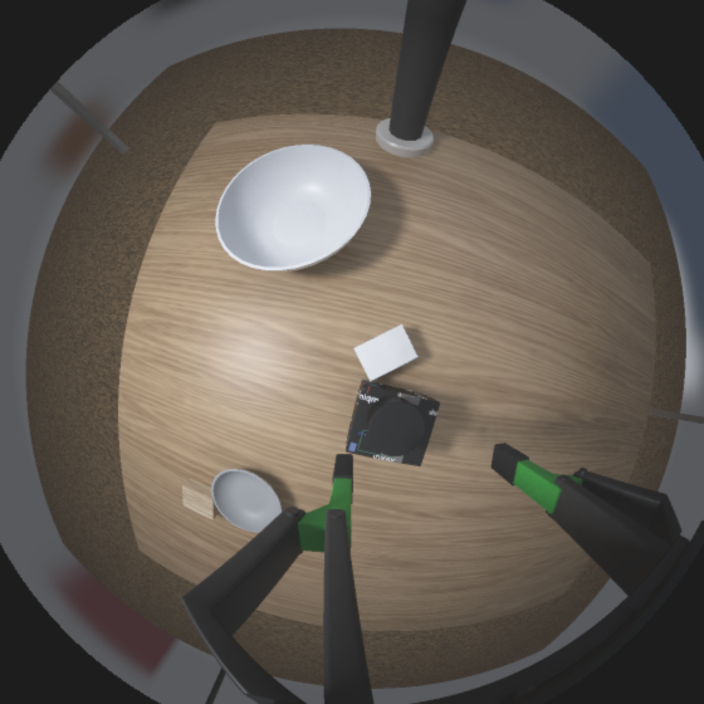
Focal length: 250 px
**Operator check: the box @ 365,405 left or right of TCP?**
Left

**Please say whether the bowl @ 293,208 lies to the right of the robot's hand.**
Nope

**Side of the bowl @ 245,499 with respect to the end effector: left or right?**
Left

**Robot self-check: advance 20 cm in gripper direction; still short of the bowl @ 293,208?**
Nope

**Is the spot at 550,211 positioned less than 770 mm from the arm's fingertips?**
Yep

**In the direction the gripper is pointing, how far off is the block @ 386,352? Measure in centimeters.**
~12 cm

